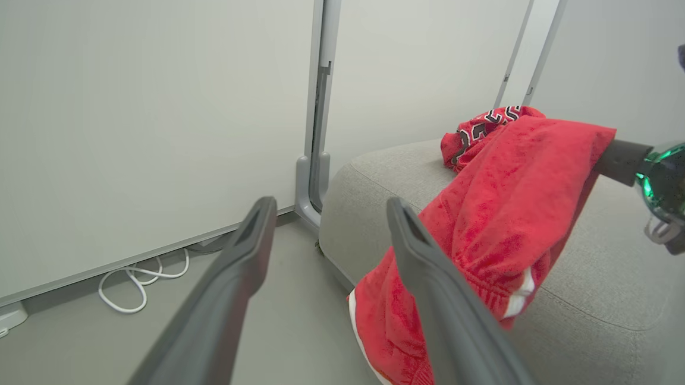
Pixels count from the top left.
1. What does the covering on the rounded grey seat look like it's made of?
It looks like woven fabric.
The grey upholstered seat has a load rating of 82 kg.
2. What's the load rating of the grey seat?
82 kg
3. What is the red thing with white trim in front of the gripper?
It's a garment.
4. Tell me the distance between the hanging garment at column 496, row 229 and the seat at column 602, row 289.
28.7 cm
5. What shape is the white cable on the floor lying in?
It's lying in loose, overlapping loops.
